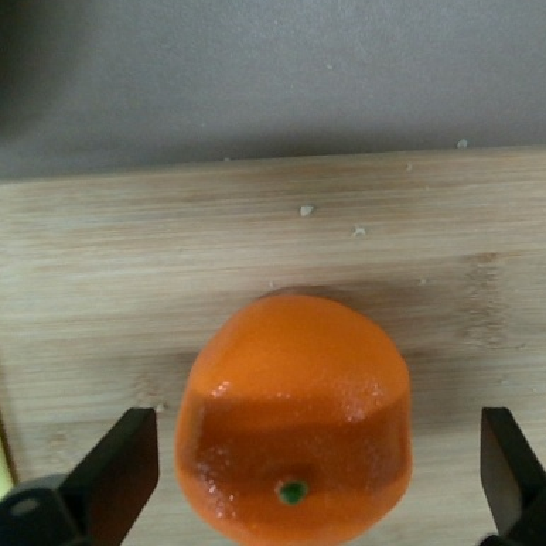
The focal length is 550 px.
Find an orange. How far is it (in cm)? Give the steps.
Pixel: (292, 436)
Endpoints: (178, 420), (409, 420)
Size in pixels = 409 - 178 = 231 px
True size: about 6.4 cm
Distance = focal length * true size / size in pixels = 550 * 6.4 / 231 = 15.2 cm
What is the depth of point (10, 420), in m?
0.196
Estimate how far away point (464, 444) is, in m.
0.206
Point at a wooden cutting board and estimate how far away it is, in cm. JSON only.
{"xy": [490, 256], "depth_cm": 18.9}
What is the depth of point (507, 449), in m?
0.126
